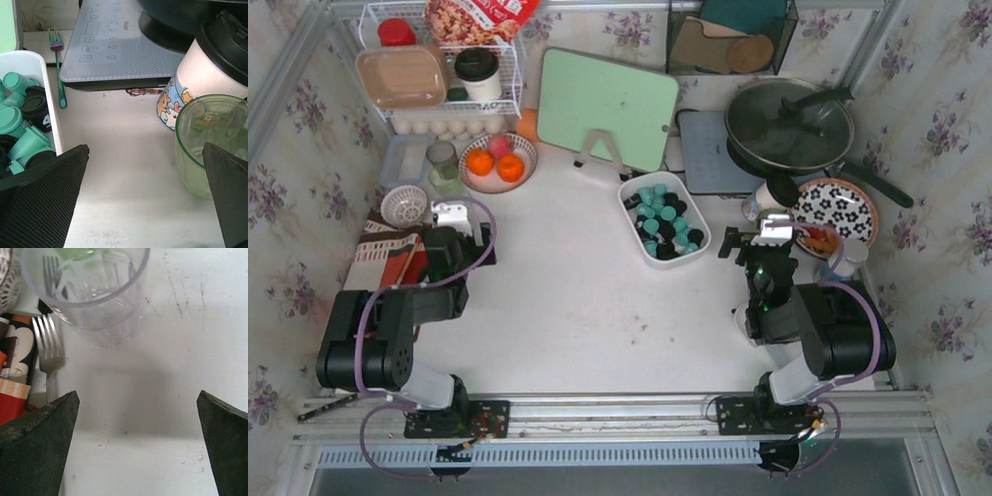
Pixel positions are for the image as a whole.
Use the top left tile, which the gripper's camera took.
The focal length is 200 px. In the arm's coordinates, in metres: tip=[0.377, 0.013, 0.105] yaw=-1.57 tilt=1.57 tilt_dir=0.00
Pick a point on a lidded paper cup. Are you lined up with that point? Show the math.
Lidded paper cup: pixel (221, 66)
Spot straight below the gripper: (144, 197)
Error right in the picture ≈ 0.071 m
Error up in the picture ≈ 0.065 m
Picture right, in the arm's axes = (cos(yaw), sin(yaw)) = (cos(-1.57), sin(-1.57)) = (0.001, -1.000)
Picture up, in the arm's axes = (-sin(yaw), cos(yaw)) = (1.000, 0.001)
Move = error right × picture right + error up × picture up = 0.071 × (0.001, -1.000) + 0.065 × (1.000, 0.001) = (0.065, -0.071) m
Target = tip + move = (0.377, 0.013) + (0.065, -0.071) = (0.442, -0.058) m
Distance to move = √(0.065² + (-0.071)²) = 0.096 m
Lined up (within 0.02 m)? 0.096 ≥ 0.02, so no
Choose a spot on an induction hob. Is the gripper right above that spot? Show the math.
Induction hob: pixel (118, 47)
Spot straight below the gripper: (144, 197)
Error right in the picture ≈ -0.037 m
Error up in the picture ≈ 0.211 m
Picture right, in the arm's axes = (cos(yaw), sin(yaw)) = (cos(-1.57), sin(-1.57)) = (0.001, -1.000)
Picture up, in the arm's axes = (-sin(yaw), cos(yaw)) = (1.000, 0.001)
Move = error right × picture right + error up × picture up = -0.037 × (0.001, -1.000) + 0.211 × (1.000, 0.001) = (0.211, 0.037) m
Target = tip + move = (0.377, 0.013) + (0.211, 0.037) = (0.588, 0.050) m
Distance to move = √(0.211² + 0.037²) = 0.214 m
Lined up (within 0.02 m)? 0.214 ≥ 0.02, so no
